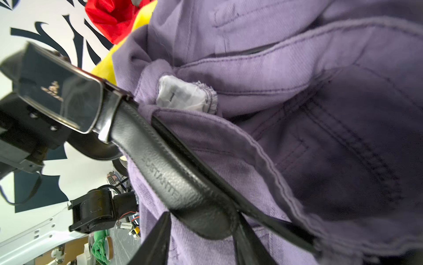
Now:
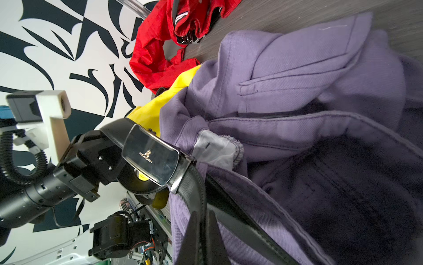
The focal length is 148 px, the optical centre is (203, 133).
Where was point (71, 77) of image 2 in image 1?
[12, 33]
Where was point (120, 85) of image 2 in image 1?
[82, 43]
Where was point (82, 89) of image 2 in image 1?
hidden
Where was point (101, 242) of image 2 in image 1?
[82, 217]
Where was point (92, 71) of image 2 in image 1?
[41, 24]
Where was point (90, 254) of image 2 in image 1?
[71, 230]
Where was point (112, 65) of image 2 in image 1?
[66, 16]
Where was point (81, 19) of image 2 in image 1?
out of view
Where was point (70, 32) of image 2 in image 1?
out of view
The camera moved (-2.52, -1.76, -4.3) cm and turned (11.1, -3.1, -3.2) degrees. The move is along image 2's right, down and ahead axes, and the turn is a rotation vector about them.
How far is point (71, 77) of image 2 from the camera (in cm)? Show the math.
In image 1: (12, 33)
Lens distortion: small, but non-square pixels can throw off triangulation
Estimated depth ≈ 56.5 cm
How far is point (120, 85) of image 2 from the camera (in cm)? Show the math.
In image 1: (82, 43)
Lens distortion: small, but non-square pixels can throw off triangulation
Estimated depth ≈ 66.3 cm
